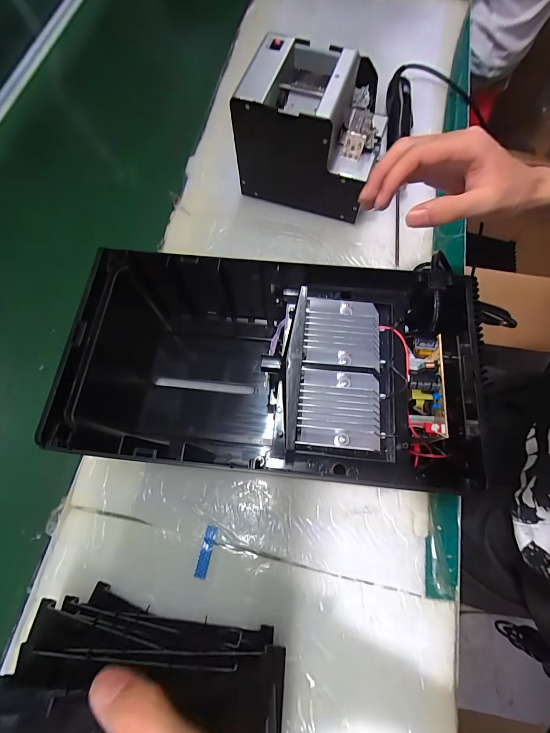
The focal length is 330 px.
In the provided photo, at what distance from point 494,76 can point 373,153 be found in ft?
3.054

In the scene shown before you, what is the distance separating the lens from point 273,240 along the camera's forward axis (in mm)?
483

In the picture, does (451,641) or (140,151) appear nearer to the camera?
(451,641)

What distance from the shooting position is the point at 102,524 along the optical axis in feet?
1.184

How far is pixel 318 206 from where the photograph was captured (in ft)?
1.547

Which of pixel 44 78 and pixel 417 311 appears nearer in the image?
pixel 417 311

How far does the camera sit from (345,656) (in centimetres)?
31.7

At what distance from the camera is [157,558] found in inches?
13.54

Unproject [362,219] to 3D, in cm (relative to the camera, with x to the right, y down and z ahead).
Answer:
(12.7, -21.4, 47.5)

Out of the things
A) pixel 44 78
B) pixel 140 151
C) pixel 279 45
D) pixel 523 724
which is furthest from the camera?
pixel 140 151

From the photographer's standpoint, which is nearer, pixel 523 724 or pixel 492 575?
pixel 492 575

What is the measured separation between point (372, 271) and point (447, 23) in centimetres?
74.2

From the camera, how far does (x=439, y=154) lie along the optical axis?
0.243 metres

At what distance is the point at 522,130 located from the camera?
1438 millimetres

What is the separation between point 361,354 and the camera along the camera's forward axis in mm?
307

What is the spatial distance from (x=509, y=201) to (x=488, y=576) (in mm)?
372

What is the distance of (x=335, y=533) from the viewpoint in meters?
0.351

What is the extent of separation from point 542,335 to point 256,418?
35.06 inches

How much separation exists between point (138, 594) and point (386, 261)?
499mm

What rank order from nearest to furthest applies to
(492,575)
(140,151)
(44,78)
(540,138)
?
(492,575)
(44,78)
(140,151)
(540,138)

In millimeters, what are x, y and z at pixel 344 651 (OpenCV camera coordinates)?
(68, 275, 318)

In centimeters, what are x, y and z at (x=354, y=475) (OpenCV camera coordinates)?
(6.8, 9.3, 28.1)

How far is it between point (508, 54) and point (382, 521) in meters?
1.250
